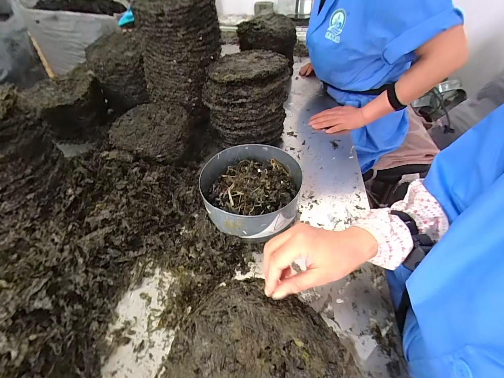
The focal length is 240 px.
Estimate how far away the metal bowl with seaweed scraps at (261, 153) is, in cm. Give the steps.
Endpoints: (199, 191), (300, 191)
Real size ≈ 21.4 cm
Size in pixels = 300 − 199 = 101 px
Depth = focal length × real size / size in pixels = 240 × 21.4 / 101 = 50.9 cm
